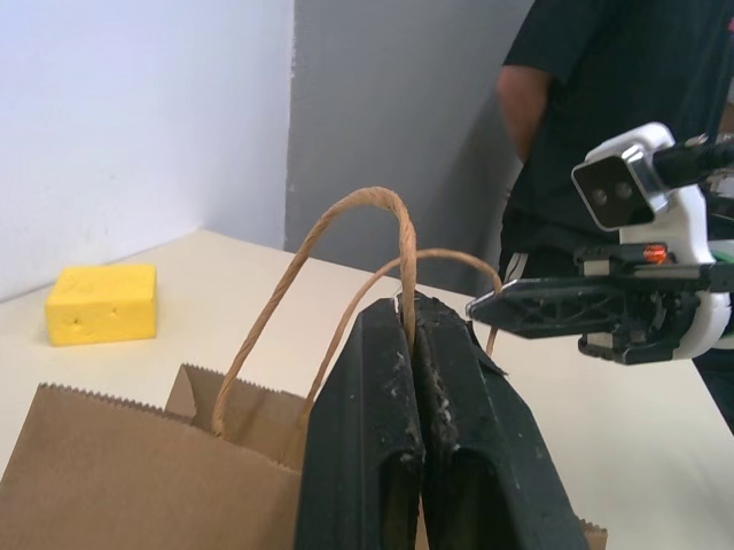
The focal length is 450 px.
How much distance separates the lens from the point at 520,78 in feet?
2.638

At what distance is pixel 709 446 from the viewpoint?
405mm

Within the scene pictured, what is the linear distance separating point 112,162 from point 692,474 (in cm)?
73.6

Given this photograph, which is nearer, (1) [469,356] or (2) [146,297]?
(1) [469,356]

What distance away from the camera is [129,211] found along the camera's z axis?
655 millimetres

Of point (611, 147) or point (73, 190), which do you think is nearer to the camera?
point (611, 147)

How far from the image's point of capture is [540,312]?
0.698ft

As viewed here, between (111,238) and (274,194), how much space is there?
0.376 meters

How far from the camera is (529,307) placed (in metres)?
0.211

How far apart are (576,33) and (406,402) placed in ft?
2.818

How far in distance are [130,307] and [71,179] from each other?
230 mm

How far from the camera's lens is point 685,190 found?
0.213 meters

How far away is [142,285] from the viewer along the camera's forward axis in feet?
1.577

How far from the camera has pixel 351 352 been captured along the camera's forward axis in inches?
2.83

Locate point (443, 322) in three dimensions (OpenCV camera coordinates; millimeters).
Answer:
(13, 8, 77)

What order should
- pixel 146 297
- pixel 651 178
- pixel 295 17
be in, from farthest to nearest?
pixel 295 17 → pixel 146 297 → pixel 651 178

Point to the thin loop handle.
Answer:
[367,201]

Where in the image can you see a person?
[619, 69]

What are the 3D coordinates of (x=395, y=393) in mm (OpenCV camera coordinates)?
(4, 16, 62)
